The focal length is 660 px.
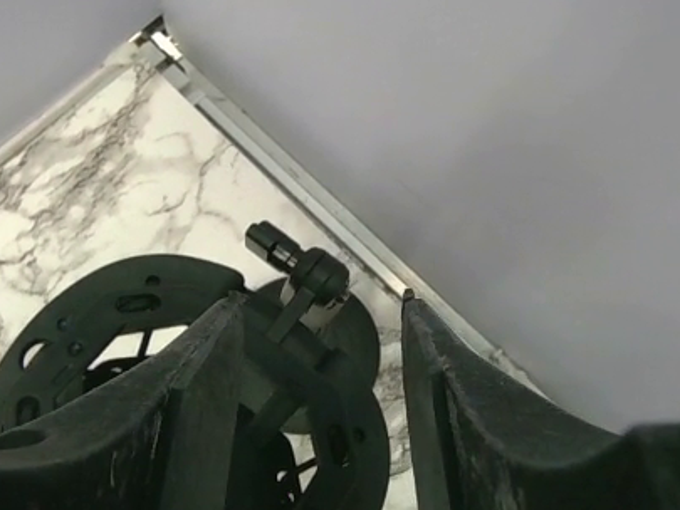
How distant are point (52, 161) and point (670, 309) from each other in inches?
16.79

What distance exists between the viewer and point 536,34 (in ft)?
0.799

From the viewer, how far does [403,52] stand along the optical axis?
31.8 cm

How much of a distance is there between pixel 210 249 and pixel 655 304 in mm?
302

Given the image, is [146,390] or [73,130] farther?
[73,130]

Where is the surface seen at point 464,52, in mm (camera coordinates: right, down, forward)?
(54, -88, 284)

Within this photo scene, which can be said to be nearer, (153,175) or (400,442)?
(400,442)

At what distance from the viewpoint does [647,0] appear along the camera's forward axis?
0.651ft

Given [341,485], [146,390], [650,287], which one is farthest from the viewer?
[650,287]

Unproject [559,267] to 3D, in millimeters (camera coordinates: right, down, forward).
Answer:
(120, 7, 359)

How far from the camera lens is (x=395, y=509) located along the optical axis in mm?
453

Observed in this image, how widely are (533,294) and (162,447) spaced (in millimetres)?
355

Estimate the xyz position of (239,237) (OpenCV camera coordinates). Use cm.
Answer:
(-7.5, -1.3, 49.1)

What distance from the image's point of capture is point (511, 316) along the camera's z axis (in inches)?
17.87

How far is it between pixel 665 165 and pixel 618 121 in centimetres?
2.4

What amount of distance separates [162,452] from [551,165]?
0.837 feet

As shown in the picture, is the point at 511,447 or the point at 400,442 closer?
the point at 511,447

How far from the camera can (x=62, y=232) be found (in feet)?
1.580

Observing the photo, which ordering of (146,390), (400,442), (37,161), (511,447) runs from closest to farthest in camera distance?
(511,447), (146,390), (400,442), (37,161)

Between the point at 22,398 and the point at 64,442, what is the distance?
0.101 m

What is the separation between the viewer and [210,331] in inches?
4.79

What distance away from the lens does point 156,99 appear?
0.513 meters

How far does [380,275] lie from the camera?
0.497 m
